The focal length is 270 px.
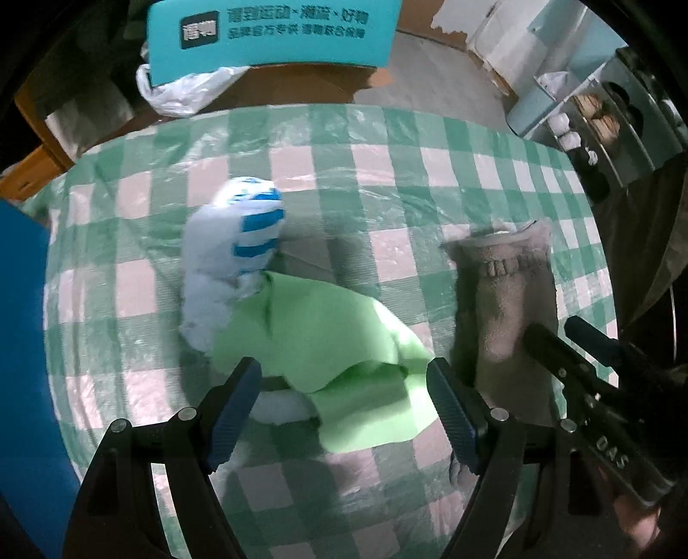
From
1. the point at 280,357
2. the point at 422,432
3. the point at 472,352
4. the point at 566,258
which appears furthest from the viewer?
the point at 566,258

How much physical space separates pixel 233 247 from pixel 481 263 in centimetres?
15.7

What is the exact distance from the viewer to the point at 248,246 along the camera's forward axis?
110 mm

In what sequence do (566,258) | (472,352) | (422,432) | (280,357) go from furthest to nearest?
1. (566,258)
2. (472,352)
3. (422,432)
4. (280,357)

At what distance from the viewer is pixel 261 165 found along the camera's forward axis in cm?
15.9

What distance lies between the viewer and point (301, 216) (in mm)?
165

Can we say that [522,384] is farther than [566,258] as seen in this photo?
No

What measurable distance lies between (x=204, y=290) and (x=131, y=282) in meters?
0.071

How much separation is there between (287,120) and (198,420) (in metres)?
0.189

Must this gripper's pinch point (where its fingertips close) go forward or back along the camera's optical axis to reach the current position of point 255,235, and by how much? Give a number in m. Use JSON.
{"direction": "back", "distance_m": 0.021}

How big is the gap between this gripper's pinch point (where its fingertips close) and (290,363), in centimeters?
2.7

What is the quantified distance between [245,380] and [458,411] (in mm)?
79

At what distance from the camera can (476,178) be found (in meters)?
0.201

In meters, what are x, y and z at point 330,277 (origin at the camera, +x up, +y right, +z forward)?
(0.008, -0.007, 0.166)

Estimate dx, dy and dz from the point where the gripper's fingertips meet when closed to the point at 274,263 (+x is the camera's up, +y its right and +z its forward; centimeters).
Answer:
(5.1, -4.1, 2.8)

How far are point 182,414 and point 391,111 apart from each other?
9.24 inches

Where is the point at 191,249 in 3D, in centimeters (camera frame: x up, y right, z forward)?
(1.9, -7.0, 10.7)

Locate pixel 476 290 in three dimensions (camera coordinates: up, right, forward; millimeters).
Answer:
(0, 106, 190)

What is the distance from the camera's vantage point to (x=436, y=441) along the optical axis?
15.9 centimetres

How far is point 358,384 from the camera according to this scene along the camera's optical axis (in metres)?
0.138

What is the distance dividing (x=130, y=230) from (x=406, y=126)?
8.72 inches

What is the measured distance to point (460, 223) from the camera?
19.3cm

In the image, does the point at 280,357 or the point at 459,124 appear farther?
the point at 459,124

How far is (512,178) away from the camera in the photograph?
0.694 ft

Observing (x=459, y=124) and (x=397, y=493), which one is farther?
(x=459, y=124)

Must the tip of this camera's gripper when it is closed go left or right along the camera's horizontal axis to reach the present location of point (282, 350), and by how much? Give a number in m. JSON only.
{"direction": "left", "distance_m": 0.031}

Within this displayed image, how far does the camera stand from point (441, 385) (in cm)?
9.3
